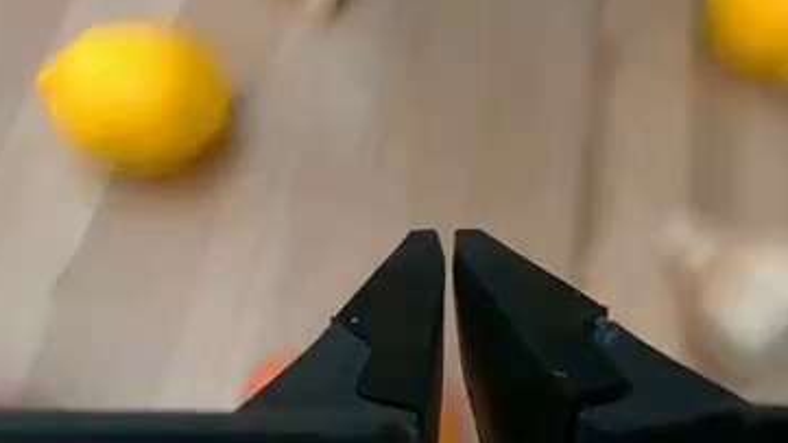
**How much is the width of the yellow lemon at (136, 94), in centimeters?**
The yellow lemon at (136, 94) measures 6.1 centimeters across.

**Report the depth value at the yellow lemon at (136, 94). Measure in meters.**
Measured from the camera, the yellow lemon at (136, 94) is 0.254 meters away.

